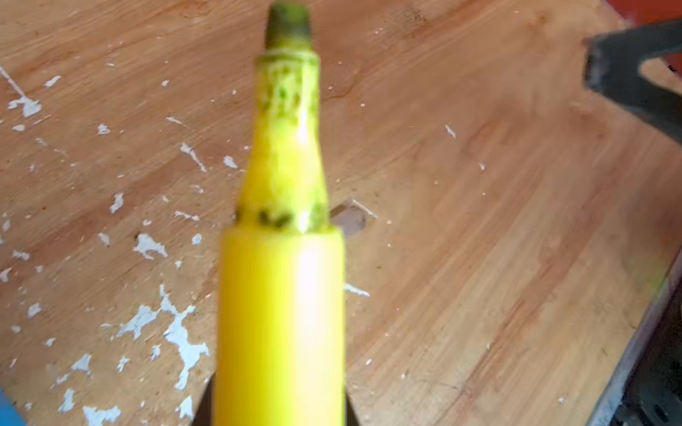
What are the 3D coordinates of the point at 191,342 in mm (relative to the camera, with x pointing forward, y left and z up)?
(259, 81, -63)

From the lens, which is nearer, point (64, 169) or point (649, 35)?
point (649, 35)

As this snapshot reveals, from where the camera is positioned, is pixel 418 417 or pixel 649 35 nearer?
pixel 649 35

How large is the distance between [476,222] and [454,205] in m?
0.019

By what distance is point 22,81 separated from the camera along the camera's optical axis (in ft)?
0.829

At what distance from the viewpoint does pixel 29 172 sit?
243 mm

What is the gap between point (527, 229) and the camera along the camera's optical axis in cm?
38.3

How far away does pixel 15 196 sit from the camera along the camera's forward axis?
0.237 m

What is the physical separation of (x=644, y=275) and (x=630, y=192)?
0.066 m

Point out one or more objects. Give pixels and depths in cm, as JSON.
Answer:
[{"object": "uncapped yellow pen", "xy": [278, 303], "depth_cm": 5.2}]

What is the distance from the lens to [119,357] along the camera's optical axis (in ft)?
0.795

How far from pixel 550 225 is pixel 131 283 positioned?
303 millimetres

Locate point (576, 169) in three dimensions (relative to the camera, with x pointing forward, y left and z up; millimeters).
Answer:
(426, -187, 38)

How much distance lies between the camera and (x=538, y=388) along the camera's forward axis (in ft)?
1.129

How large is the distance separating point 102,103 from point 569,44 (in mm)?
433

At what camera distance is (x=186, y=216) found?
0.276m

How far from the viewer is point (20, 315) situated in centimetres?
22.7

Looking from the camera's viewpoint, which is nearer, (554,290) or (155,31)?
(155,31)
